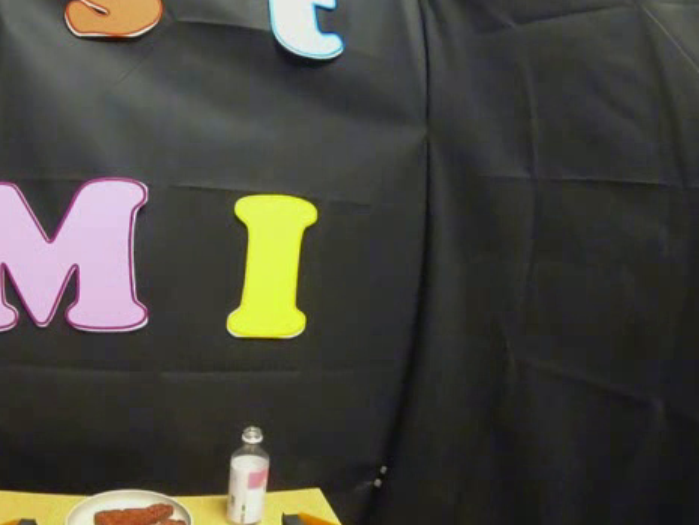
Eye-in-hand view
pixel (8, 316)-pixel (161, 403) closer to camera	pixel (8, 316)
straight-line distance pixel (8, 316) to pixel (86, 75) (millimetres)	547
depth of pixel (86, 75) (millimetres)	752
farther item, pixel (151, 418) vs pixel (317, 103)	pixel (317, 103)
3D distance between pixel (317, 103) and pixel (151, 418) (millimetres)	801
